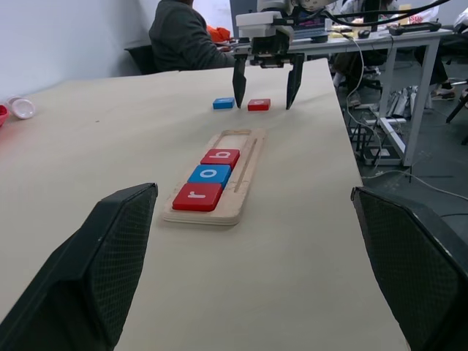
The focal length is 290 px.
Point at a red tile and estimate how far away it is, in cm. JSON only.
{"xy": [197, 197], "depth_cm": 20.2}
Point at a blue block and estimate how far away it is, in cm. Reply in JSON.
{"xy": [205, 173], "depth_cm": 23.1}
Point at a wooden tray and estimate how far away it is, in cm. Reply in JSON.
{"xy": [246, 140], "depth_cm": 29.5}
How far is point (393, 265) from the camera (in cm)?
7.5
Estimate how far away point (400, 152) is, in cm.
145.2
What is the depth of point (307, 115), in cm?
35.6
